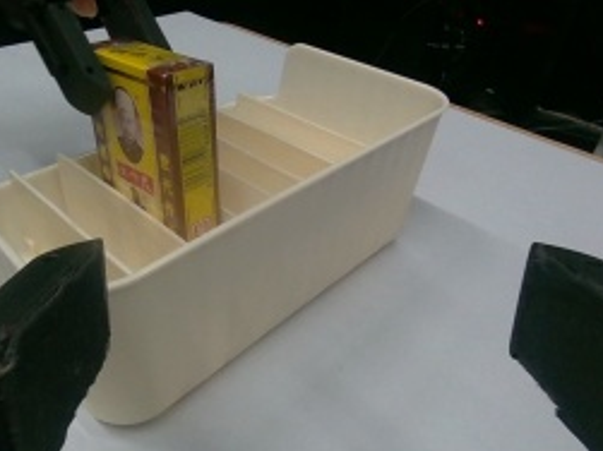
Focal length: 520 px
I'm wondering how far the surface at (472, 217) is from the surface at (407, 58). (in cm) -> around 167.5 cm
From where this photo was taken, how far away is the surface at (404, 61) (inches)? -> around 75.9 in
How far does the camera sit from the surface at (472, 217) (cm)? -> around 37.4 cm
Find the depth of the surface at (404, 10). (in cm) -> around 185.4 cm
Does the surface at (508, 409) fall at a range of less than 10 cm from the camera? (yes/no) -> no
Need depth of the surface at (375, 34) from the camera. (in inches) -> around 75.9 in
